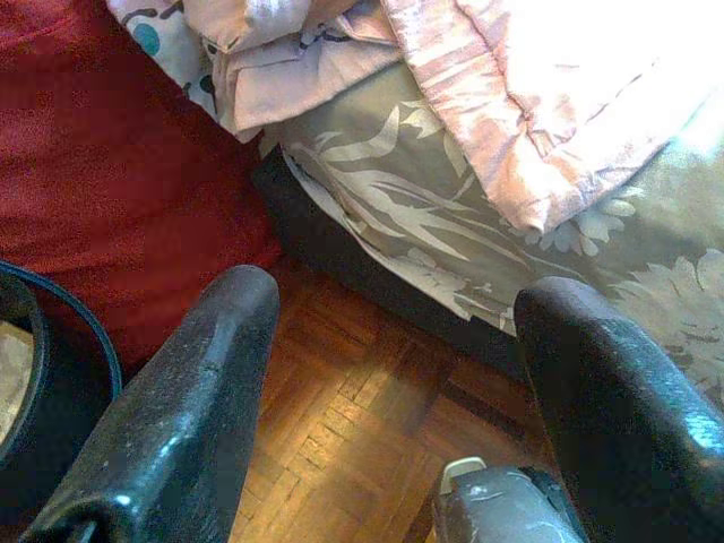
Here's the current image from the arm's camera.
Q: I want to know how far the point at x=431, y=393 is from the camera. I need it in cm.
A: 65.3 cm
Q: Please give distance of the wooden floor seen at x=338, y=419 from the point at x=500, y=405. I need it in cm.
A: 22.6 cm
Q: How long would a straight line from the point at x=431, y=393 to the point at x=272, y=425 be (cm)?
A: 23.2 cm
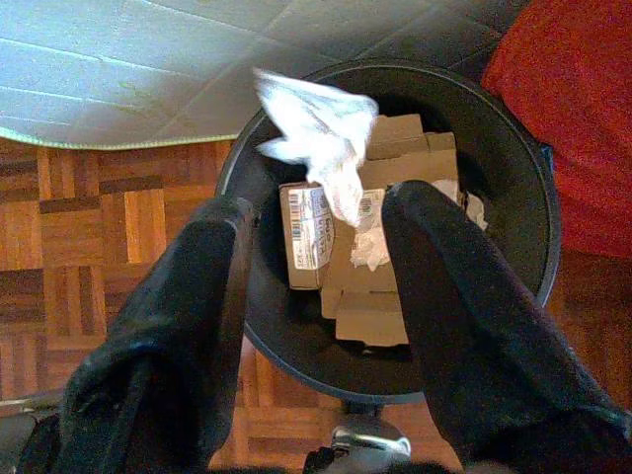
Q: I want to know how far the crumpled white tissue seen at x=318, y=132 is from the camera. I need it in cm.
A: 37.2 cm
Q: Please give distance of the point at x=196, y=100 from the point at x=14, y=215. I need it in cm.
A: 52.2 cm
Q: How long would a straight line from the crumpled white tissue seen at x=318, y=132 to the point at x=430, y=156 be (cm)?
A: 13.1 cm
